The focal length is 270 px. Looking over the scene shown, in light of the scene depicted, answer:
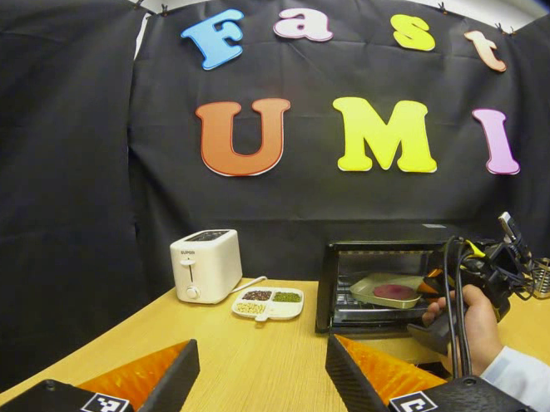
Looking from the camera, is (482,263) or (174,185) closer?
(482,263)

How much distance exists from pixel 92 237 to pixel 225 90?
2.400 ft

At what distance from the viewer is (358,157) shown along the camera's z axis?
0.851 m

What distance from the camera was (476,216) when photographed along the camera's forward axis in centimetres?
78.2

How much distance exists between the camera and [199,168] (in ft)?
2.849

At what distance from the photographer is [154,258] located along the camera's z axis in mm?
891

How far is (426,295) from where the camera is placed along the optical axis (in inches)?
15.09

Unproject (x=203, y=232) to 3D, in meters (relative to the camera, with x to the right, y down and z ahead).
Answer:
(-0.203, 0.085, 0.731)

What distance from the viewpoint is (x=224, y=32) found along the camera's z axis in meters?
0.839

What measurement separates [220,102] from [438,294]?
896 mm

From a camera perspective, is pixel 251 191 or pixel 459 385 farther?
pixel 251 191

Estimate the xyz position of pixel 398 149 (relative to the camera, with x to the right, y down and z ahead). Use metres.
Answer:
(0.432, -0.233, 0.839)

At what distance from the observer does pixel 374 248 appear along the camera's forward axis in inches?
16.14

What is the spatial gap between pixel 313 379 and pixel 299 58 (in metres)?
1.061

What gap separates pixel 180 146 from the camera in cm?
86.5

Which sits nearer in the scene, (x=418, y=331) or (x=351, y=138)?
(x=418, y=331)

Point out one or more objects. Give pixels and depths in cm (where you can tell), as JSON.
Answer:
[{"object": "white toaster", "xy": [205, 264], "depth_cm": 56.9}, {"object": "black electric oven", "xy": [373, 257]}, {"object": "wire basket", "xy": [547, 277]}]

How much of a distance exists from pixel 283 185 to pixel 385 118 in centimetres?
46.0
